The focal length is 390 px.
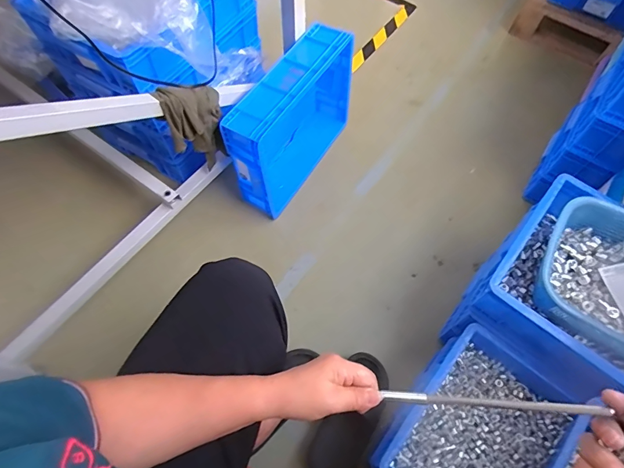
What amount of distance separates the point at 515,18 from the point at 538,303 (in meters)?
1.170

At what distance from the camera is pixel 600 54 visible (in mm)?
1313

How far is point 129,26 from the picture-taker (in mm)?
715

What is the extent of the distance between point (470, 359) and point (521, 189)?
23.08 inches

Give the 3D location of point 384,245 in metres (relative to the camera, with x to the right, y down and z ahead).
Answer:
(0.191, 0.031, 1.012)

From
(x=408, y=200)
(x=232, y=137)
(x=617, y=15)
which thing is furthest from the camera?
(x=617, y=15)

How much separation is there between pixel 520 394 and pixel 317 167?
706 millimetres

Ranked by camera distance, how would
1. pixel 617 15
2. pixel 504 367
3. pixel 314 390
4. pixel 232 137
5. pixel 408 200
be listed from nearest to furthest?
1. pixel 314 390
2. pixel 504 367
3. pixel 232 137
4. pixel 408 200
5. pixel 617 15

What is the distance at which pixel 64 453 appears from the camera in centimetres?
23.4

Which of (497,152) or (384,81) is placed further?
(384,81)

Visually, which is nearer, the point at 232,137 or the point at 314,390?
the point at 314,390

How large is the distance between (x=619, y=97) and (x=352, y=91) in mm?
697

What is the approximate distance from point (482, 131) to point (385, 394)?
97.0 cm

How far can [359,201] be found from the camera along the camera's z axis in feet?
3.443

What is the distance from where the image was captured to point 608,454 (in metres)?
0.310

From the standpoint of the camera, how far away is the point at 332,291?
3.125 ft

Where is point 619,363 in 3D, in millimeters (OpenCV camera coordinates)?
(497, 210, 620)

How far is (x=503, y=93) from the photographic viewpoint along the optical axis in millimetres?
1196

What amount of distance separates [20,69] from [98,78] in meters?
0.473

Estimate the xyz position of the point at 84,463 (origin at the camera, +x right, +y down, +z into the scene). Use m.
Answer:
(-0.143, 0.144, 0.244)

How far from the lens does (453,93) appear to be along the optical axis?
119.2 centimetres

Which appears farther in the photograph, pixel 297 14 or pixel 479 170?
pixel 479 170

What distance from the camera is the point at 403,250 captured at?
996 mm
